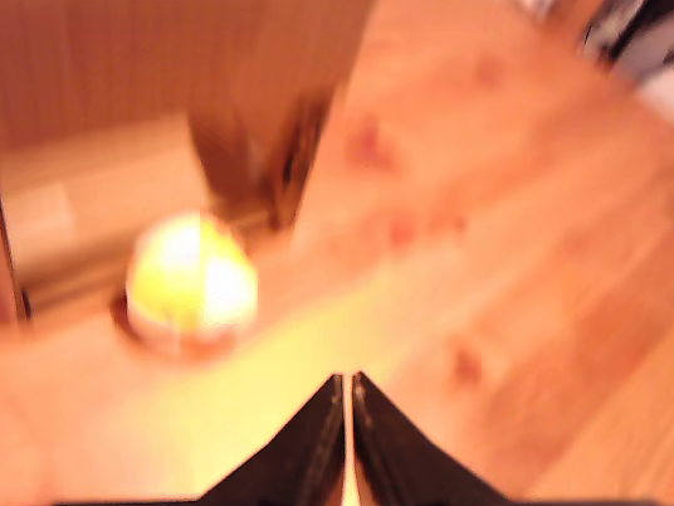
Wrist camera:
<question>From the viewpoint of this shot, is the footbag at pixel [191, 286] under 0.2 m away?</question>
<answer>No.</answer>
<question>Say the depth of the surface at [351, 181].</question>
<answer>The depth is 0.381 m.</answer>
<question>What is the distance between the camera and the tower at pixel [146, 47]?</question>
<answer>Maybe 0.183 m.</answer>
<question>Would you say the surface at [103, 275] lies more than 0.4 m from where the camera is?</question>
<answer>No.</answer>
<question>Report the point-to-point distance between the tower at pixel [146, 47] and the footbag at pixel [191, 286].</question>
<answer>It's about 0.098 m.</answer>
